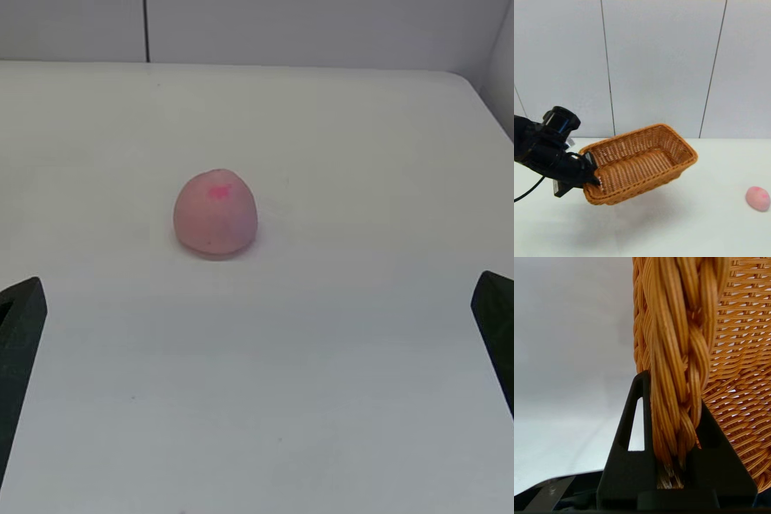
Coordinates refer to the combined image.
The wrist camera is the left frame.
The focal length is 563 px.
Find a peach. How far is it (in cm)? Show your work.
Location: (215, 212)
Edges: (215, 170), (215, 259)
Apparent span = 259 - 170 = 89 px
Actual span ≈ 6.1 cm
Depth = focal length × actual span / apparent span = 563 × 6.1 / 89 = 38.6 cm
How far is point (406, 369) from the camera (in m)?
0.322
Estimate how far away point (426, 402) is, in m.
0.305
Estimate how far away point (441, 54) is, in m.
0.641
